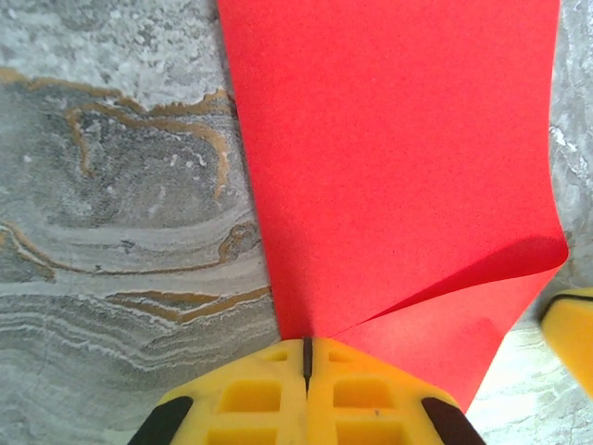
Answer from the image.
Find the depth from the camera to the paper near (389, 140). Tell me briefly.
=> Looks like 3.5 inches.
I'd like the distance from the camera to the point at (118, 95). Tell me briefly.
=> The depth is 2.5 inches.
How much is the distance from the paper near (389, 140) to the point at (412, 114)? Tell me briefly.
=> Roughly 0.4 inches in a straight line.
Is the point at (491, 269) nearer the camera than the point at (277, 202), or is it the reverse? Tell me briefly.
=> The point at (277, 202), by the look of it.
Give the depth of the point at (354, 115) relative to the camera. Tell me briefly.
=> Looks like 3.3 inches.
